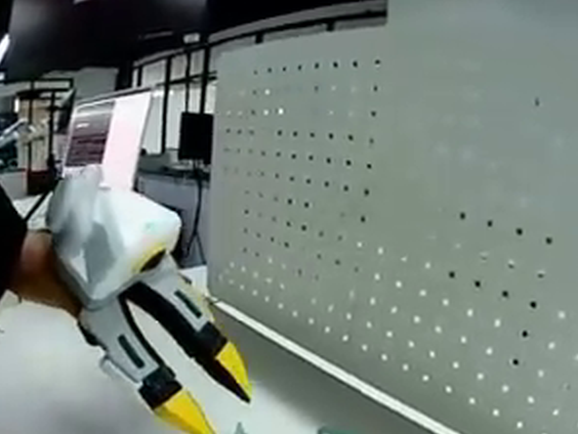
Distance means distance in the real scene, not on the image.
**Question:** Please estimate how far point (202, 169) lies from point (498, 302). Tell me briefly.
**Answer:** approx 270.9 cm

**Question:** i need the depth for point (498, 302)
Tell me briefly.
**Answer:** Estimated at 30.4 cm.

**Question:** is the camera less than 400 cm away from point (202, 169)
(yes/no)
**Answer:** Yes

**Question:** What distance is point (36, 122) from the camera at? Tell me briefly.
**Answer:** Maybe 393.2 cm.

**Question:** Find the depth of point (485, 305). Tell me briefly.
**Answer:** Roughly 31.3 cm from the viewpoint.

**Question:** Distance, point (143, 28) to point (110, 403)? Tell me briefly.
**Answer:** I get 64.7 cm.

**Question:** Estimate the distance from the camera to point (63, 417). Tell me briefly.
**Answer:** 30.4 cm, roughly.

